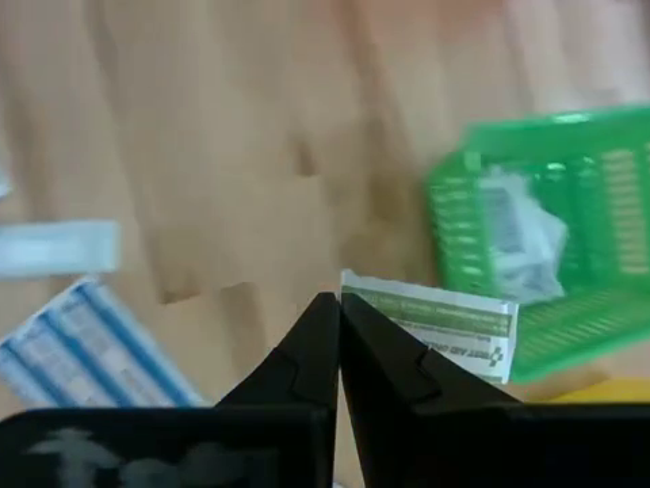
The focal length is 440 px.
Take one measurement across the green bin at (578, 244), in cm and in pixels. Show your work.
Real span ≈ 11.2 cm
Edges: (564, 114), (598, 355)
Apparent span = sqrt((598 - 564)^2 + (355 - 114)^2) = 243 px
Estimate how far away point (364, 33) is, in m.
0.234
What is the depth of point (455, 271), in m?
0.222
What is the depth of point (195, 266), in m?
0.206
